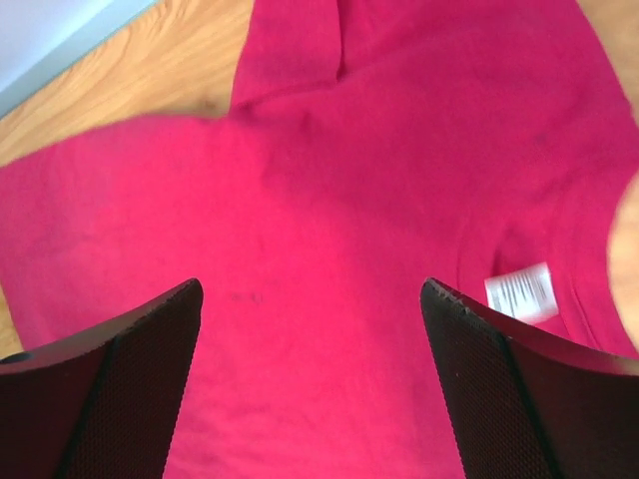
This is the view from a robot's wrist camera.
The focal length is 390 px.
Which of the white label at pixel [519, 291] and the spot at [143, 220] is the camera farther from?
The spot at [143, 220] is the more distant one.
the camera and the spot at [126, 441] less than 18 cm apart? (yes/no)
yes
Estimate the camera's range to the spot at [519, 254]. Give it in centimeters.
The camera is 22.9 cm from the spot at [519, 254].
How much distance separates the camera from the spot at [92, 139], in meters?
0.370 m, roughly.
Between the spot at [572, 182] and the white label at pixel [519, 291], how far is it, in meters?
Estimated: 0.069 m.
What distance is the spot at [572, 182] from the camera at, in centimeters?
21.0 cm.
